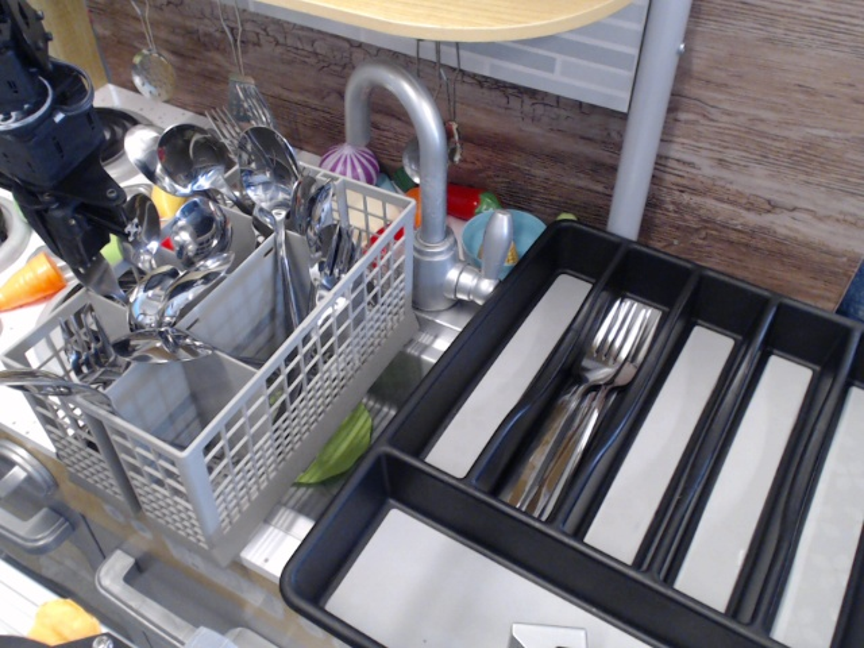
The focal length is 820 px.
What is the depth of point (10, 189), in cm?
44.3
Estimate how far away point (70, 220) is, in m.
0.44
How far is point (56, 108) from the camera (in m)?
0.41
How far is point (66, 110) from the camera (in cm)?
41.4
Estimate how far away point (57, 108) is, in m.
0.41
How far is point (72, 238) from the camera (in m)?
0.45
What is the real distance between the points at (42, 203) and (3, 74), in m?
0.09
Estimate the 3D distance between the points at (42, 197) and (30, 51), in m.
0.10
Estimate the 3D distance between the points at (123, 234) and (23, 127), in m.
0.07
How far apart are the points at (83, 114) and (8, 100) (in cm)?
4.3
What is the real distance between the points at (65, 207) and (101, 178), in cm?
2.7
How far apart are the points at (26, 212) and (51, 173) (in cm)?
4.3
